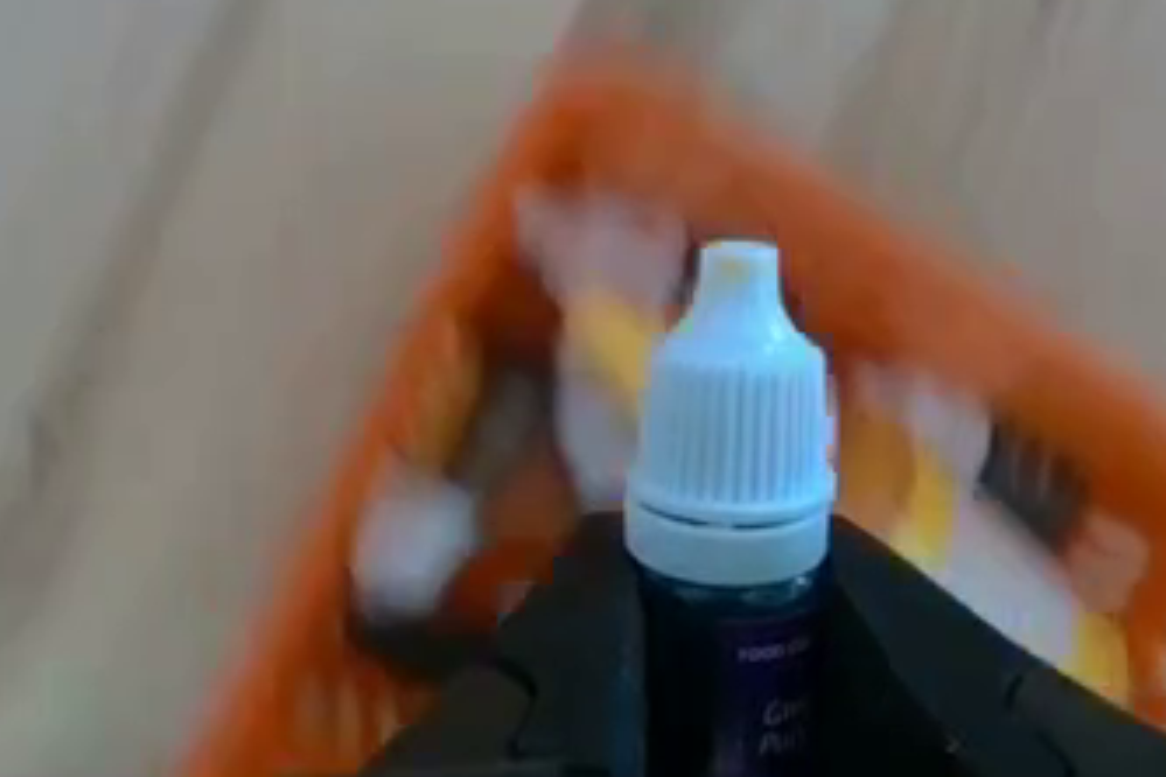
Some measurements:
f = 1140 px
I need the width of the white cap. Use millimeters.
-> 15 millimetres.
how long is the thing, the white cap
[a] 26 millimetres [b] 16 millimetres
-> a
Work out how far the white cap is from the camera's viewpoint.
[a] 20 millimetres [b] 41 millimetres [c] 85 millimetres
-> c
